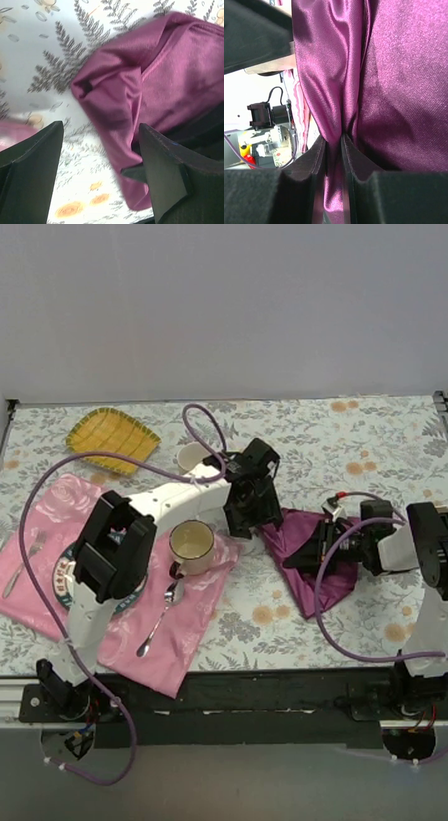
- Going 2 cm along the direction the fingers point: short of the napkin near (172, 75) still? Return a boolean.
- True
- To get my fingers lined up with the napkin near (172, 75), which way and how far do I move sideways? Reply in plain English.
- To line the gripper up with the napkin near (172, 75), it needs to move 6.6 cm right.
